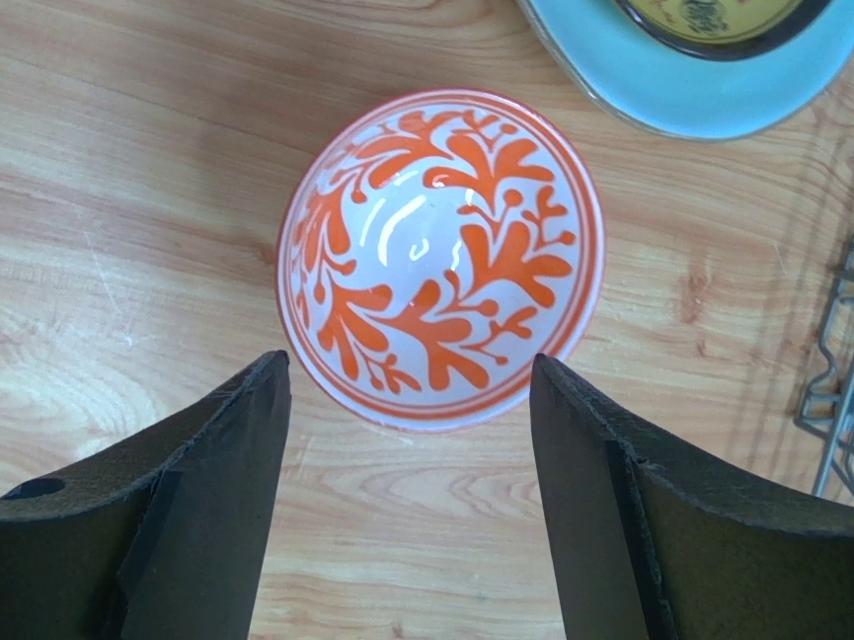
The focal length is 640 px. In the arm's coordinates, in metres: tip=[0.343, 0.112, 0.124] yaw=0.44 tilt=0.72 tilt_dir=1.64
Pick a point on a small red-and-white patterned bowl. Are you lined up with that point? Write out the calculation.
Small red-and-white patterned bowl: at (439, 259)
Going straight down, the gripper lands at: (333, 291)
Error right in the picture ≈ 0.045 m
Error up in the picture ≈ 0.007 m
Picture right, in the arm's axes = (cos(yaw), sin(yaw)) = (cos(0.44), sin(0.44)) = (0.905, 0.426)
Picture up, in the arm's axes = (-sin(yaw), cos(yaw)) = (-0.426, 0.905)
Move = error right × picture right + error up × picture up = 0.045 × (0.905, 0.426) + 0.007 × (-0.426, 0.905) = (0.038, 0.026) m
Goal = tip + move = (0.343, 0.112) + (0.038, 0.026) = (0.381, 0.138) m
Distance to move = √(0.038² + 0.026²) = 0.046 m
Lined up (within 0.02 m)? 0.046 ≥ 0.02, so no
